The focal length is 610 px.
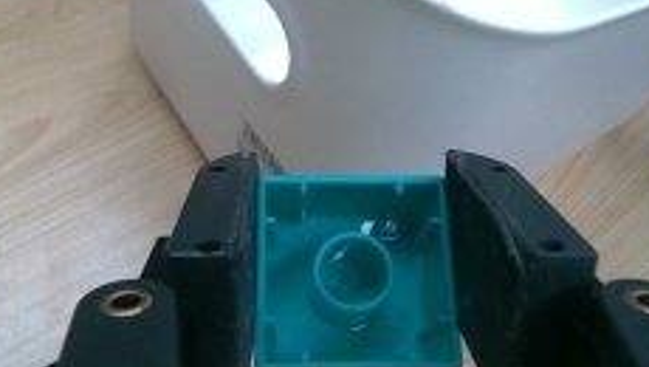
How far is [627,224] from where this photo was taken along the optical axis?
31.6 cm

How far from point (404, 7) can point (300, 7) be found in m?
0.034

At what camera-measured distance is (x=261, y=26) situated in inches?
12.10

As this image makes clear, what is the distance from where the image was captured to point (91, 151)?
0.825 feet

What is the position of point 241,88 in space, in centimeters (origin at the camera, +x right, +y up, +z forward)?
(-2.7, 3.0, 19.5)

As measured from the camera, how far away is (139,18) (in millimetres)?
250

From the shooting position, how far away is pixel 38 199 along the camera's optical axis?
23.3 cm

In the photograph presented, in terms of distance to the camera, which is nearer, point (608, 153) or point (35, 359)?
point (35, 359)

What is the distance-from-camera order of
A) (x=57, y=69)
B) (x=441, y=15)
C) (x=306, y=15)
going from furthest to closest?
1. (x=57, y=69)
2. (x=306, y=15)
3. (x=441, y=15)

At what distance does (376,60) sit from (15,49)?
0.657ft

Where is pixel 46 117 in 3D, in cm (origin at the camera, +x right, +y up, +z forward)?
(-11.9, 2.8, 25.4)

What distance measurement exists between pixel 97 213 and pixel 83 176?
0.018m

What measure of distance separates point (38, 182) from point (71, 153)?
0.018 meters

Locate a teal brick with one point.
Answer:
(356, 278)

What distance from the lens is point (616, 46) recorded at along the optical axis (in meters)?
0.161

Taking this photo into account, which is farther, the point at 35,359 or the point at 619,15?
the point at 35,359

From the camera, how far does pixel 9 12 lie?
0.911ft

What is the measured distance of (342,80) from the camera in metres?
0.153
